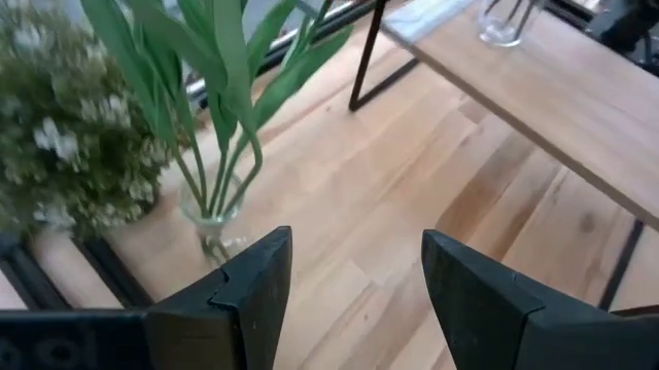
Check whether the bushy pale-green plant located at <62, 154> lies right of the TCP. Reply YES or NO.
NO.

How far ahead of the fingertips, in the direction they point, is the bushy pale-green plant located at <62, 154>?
About 9.2 centimeters, forward only.

